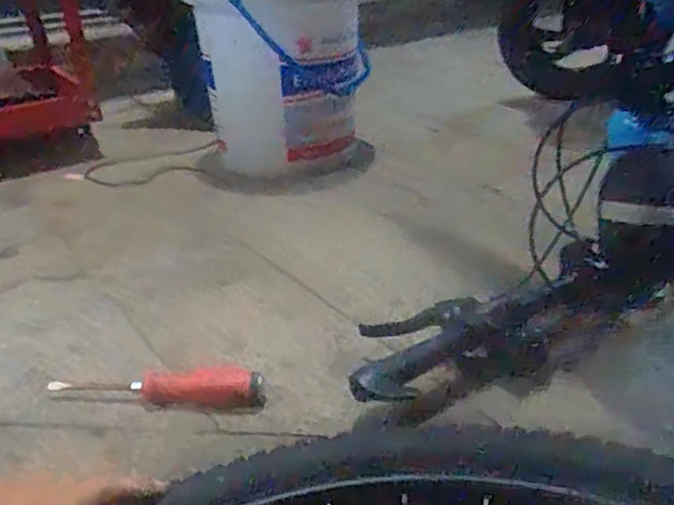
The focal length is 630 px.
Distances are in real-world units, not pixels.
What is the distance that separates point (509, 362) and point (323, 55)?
0.62 m

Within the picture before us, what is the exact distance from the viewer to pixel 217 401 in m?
0.60

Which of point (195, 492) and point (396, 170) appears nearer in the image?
point (195, 492)

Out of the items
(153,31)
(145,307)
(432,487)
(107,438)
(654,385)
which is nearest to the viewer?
(432,487)

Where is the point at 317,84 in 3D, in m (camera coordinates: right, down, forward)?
(-0.033, -0.278, 1.041)

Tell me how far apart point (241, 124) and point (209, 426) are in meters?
0.72

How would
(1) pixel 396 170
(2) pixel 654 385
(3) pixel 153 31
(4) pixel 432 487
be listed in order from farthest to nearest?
(3) pixel 153 31
(1) pixel 396 170
(2) pixel 654 385
(4) pixel 432 487

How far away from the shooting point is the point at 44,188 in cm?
104.3

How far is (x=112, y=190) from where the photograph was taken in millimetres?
1069

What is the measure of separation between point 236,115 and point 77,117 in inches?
13.87

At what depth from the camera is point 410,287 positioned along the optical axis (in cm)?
78.6

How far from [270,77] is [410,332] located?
0.57m

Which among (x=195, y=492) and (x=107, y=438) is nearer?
(x=195, y=492)

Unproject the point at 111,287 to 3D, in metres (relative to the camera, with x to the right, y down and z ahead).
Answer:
(-0.288, 0.044, 0.803)

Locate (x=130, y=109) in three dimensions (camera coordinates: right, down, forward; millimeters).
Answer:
(-505, -352, 1542)

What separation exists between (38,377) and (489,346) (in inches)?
17.96

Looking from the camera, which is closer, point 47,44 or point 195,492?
point 195,492

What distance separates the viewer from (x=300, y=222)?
95.4cm

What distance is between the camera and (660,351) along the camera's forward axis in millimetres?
676

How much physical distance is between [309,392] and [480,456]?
0.22 metres

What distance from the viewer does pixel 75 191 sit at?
104.8 cm

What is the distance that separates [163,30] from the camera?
1.20 metres

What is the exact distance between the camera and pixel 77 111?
1.26 m
